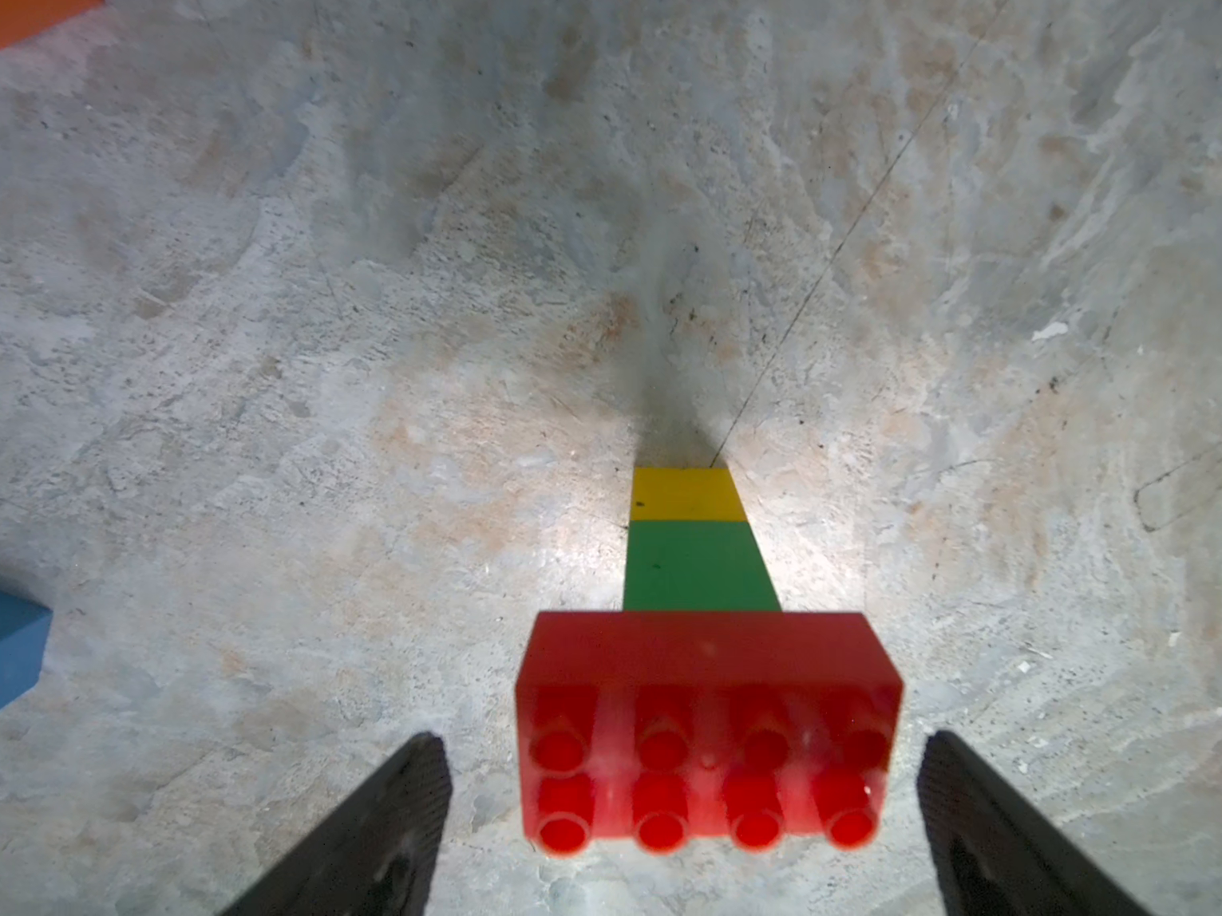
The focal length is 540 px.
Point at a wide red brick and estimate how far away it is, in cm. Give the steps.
Position in the image: (709, 729)
Edge pixels: (517, 734), (894, 734)
Apparent size = 894 − 517 = 377 px
Actual size ≈ 6.1 cm
Depth = focal length × actual size ÷ apparent size = 540 × 6.1 ÷ 377 = 8.7 cm
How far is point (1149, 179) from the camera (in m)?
0.159
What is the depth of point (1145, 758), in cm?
22.6
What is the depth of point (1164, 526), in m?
0.194
